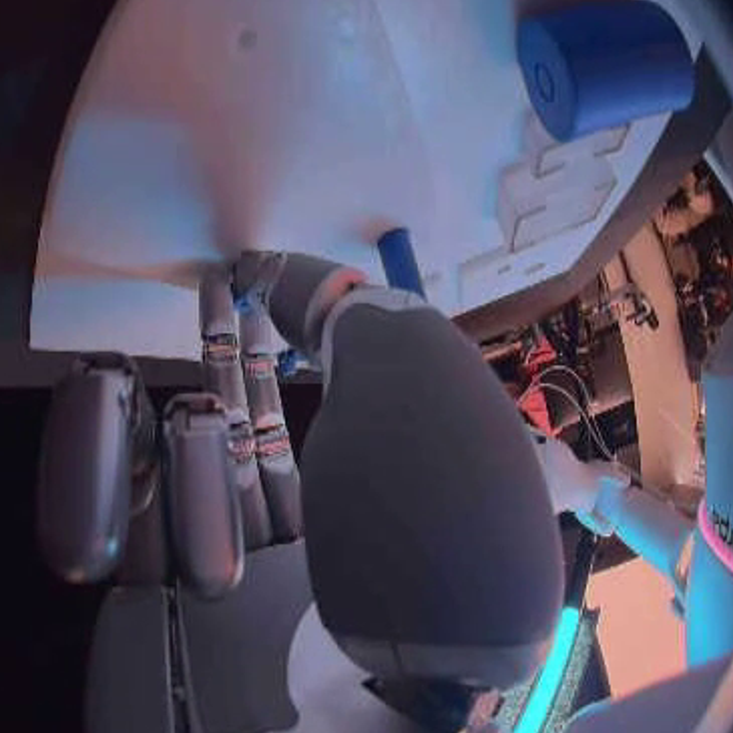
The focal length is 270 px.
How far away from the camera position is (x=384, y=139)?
0.282 ft

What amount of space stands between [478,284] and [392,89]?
0.705ft

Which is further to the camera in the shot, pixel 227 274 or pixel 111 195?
pixel 227 274

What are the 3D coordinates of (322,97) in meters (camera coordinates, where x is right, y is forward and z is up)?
(-0.010, 0.064, 0.063)

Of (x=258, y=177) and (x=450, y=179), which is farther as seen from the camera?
(x=450, y=179)

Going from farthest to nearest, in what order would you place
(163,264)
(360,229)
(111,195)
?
(360,229) > (163,264) > (111,195)

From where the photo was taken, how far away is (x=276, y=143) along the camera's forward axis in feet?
0.232

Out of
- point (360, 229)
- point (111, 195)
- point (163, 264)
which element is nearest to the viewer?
point (111, 195)

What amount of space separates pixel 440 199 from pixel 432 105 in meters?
0.052

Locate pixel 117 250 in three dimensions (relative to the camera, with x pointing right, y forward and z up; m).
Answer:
(-0.092, 0.070, 0.038)

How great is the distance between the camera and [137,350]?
0.151 m

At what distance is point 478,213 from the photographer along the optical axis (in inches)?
5.96

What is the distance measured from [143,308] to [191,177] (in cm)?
8.4

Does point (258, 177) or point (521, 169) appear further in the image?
point (521, 169)

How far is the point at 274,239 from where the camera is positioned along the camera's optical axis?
0.110m

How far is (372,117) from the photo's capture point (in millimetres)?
76

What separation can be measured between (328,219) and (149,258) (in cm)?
7.8

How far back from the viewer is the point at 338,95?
6.5 centimetres

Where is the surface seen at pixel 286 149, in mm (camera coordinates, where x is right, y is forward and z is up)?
(-24, 74, 57)

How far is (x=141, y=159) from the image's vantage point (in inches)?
1.97

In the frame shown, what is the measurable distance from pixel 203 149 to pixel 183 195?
17mm

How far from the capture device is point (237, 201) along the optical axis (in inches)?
3.28
